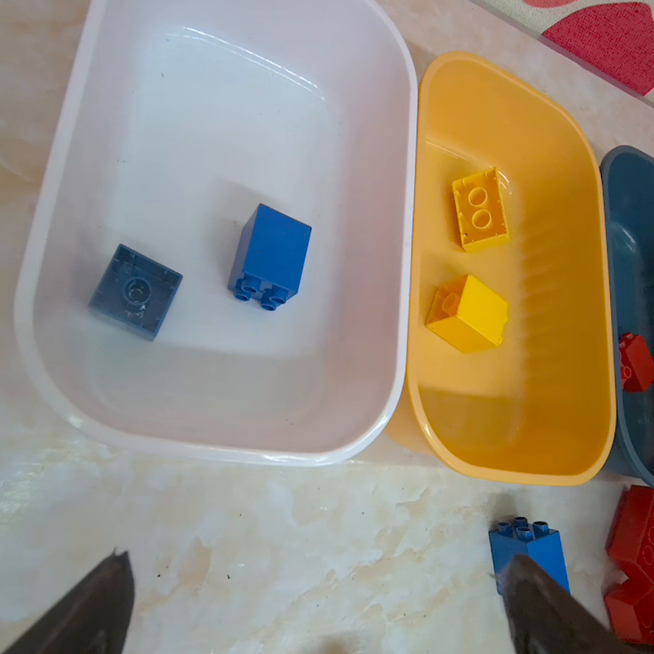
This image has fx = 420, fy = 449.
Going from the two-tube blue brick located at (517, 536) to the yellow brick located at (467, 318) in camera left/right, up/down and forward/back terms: 0.04m left, 0.13m up and 0.01m back.
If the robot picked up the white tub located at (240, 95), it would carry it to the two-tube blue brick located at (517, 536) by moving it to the right in the frame.
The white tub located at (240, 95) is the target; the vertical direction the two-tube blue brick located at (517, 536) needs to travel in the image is up.
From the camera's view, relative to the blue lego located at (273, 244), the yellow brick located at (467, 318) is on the right.
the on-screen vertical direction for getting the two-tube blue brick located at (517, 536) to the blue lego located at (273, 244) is up
